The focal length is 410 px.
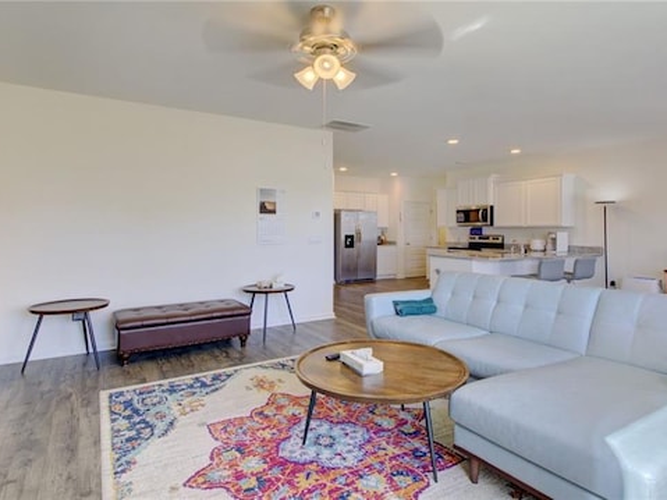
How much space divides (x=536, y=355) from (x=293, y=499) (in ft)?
5.55

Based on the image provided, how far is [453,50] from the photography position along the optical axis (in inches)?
118

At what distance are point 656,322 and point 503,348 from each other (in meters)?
0.84

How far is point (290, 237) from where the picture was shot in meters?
5.30

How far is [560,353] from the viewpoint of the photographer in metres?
2.65

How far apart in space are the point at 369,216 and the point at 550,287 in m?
6.74

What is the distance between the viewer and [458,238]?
29.3 feet

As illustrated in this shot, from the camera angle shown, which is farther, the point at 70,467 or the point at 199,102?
the point at 199,102

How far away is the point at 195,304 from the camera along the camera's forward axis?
442 centimetres

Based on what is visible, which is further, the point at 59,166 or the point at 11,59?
the point at 59,166

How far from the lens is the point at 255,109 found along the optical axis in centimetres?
448

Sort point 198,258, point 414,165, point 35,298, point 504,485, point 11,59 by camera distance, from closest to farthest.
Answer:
1. point 504,485
2. point 11,59
3. point 35,298
4. point 198,258
5. point 414,165

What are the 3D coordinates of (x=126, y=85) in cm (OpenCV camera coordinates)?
(-191, -151, 370)

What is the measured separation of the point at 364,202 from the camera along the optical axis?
1000cm

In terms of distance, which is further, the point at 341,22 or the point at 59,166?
the point at 59,166

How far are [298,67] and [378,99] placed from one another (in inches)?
41.7

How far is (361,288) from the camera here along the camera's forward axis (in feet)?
28.2

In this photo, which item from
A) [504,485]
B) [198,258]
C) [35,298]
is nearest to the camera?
[504,485]

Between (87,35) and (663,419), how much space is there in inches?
150

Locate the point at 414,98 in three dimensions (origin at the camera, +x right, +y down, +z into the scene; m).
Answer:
(0.79, -1.50, 4.07)

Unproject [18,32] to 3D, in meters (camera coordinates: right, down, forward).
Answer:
(-2.12, -1.46, 2.69)

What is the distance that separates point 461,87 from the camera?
3742mm

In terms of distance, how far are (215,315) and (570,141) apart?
18.0 feet
